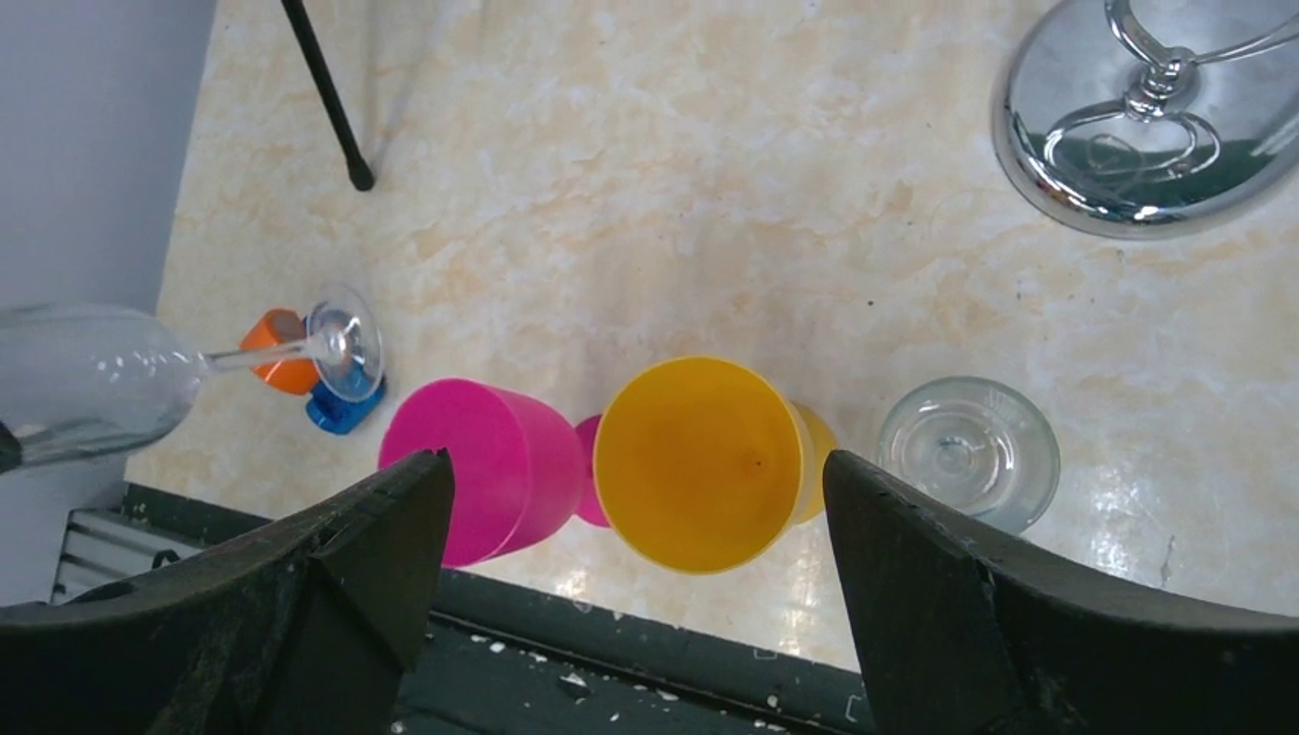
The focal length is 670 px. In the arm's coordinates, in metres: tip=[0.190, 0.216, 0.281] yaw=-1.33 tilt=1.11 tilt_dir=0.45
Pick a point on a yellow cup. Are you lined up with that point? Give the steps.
Yellow cup: pixel (710, 452)
Where the gripper would land if it went straight down: (762, 481)
Error right in the image ≈ -0.026 m
Error up in the image ≈ 0.013 m
Image right, in the arm's axes = (cos(yaw), sin(yaw)) = (cos(-1.33), sin(-1.33)) = (0.238, -0.971)
Image up, in the arm's axes = (-sin(yaw), cos(yaw)) = (0.971, 0.238)
Move = error right × image right + error up × image up = -0.026 × (0.238, -0.971) + 0.013 × (0.971, 0.238) = (0.006, 0.028) m
Target = tip + move = (0.190, 0.216) + (0.006, 0.028) = (0.196, 0.244) m
Distance to move = √(0.006² + 0.028²) = 0.029 m
Lined up (within 0.02 m)? 0.029 ≥ 0.02, so no
